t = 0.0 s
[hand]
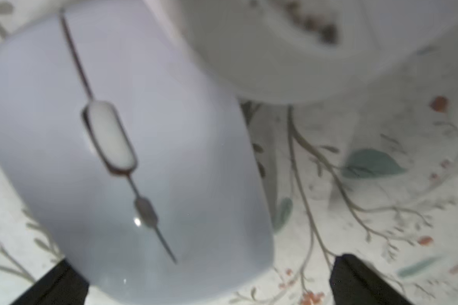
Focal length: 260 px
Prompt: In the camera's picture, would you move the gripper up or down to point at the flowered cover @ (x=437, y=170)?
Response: up

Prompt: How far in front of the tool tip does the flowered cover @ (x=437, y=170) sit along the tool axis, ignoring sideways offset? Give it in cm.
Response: 2.6

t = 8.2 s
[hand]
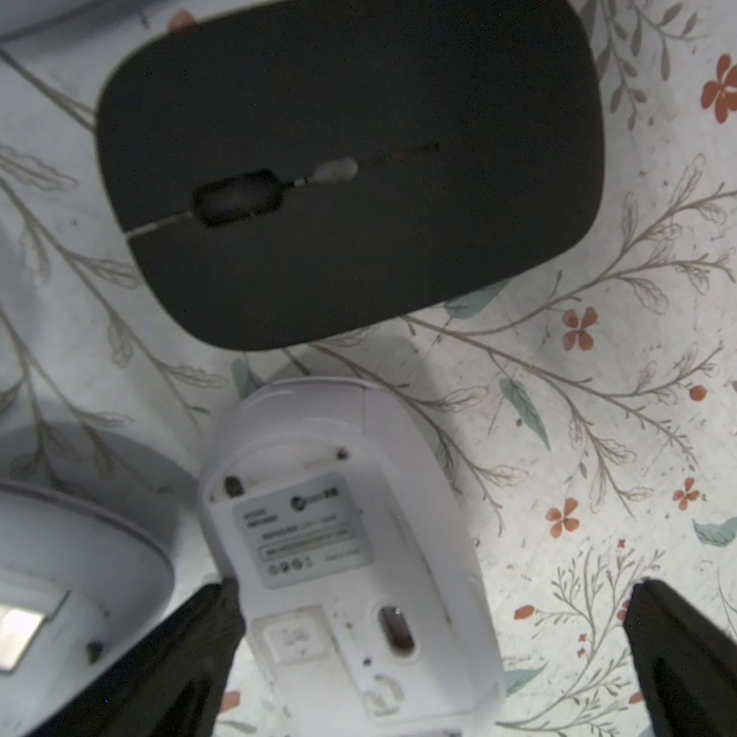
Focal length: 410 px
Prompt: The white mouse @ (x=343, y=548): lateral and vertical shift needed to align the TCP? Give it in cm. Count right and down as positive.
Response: [-1.8, -1.6]

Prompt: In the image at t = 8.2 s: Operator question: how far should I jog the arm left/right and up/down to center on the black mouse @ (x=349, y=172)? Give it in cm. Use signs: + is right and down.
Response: [-1.5, -8.3]

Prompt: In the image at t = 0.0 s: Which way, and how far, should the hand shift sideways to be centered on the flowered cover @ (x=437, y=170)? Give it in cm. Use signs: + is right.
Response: 9.7

